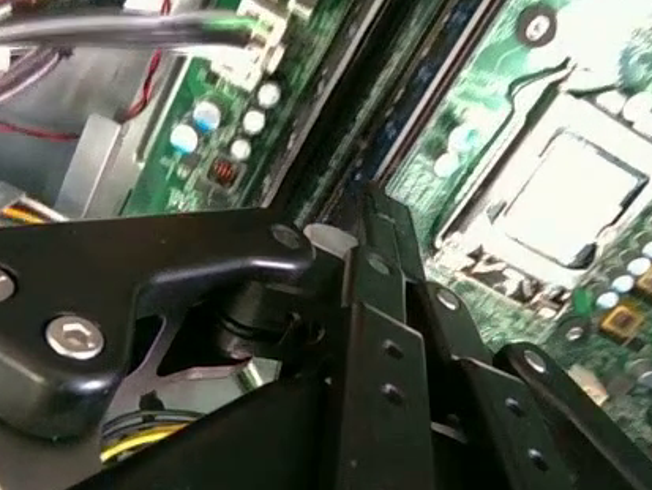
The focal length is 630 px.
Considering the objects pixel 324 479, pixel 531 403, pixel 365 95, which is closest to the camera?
pixel 324 479

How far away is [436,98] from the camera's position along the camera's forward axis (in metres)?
0.18

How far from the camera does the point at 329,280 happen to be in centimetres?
12.3

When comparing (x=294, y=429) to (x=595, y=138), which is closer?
(x=294, y=429)

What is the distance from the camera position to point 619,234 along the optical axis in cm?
19.8

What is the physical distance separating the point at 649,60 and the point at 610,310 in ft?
0.27

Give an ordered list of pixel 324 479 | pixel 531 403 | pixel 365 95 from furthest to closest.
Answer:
pixel 365 95 → pixel 531 403 → pixel 324 479

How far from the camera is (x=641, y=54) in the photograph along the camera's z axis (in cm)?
17.8

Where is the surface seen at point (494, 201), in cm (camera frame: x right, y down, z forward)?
(5.2, -1.3, 19.4)

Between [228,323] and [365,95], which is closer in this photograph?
[228,323]

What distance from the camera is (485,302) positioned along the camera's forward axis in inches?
8.49

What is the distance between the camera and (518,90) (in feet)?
0.60

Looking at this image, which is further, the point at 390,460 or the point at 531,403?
the point at 531,403

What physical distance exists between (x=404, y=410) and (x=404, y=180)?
0.12 metres

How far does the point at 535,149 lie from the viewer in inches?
7.32

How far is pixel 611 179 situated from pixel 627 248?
2.7cm

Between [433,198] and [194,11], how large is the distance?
94 millimetres

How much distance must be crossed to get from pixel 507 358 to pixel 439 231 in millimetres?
83

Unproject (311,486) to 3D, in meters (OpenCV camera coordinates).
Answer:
(-0.002, 0.029, 0.074)

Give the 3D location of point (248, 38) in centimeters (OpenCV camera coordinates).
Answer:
(-1.9, -4.9, 15.1)

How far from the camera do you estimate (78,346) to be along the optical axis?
2.88 inches

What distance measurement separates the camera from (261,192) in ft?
0.61

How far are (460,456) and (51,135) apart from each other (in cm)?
16.9
